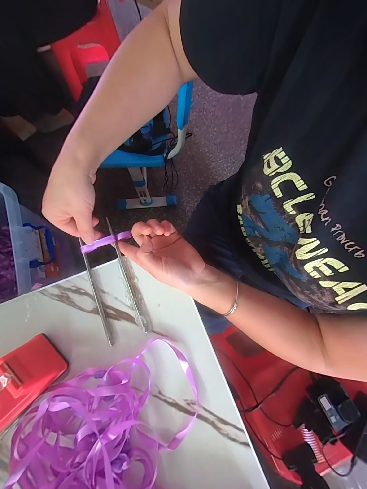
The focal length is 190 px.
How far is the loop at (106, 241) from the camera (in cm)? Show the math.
Opposite edges: (80, 250), (131, 232)
Real size ≈ 8.2 cm
Size in the image = √((131 - 80)² + (250 - 232)²) = 54 px
Depth = focal length × real size / size in the image = 190 × 8.2 / 54 = 28.9 cm
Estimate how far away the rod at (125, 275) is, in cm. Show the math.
Opposite edges: (106, 218), (146, 333)
Real size ≈ 18.3 cm
Size in the image = √((146 - 106)² + (333 - 218)²) = 122 px
Depth = focal length × real size / size in the image = 190 × 18.3 / 122 = 28.5 cm
